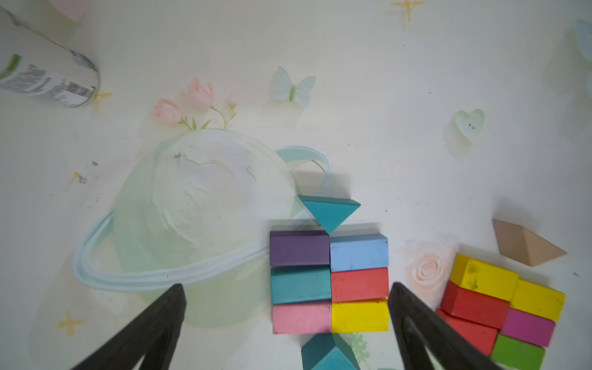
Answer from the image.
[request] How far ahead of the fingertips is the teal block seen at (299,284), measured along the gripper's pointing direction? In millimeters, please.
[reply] 77 millimeters
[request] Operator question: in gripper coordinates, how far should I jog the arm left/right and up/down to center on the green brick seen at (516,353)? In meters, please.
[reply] Right 0.25 meters, then down 0.17 meters
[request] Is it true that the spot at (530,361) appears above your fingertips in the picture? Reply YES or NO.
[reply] NO
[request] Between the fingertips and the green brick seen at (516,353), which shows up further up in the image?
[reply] The fingertips
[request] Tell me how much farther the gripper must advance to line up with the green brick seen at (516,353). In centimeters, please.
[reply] 6 centimeters
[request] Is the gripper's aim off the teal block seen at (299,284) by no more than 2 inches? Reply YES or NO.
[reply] NO
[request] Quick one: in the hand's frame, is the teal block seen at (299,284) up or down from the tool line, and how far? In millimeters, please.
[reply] Down 92 millimeters
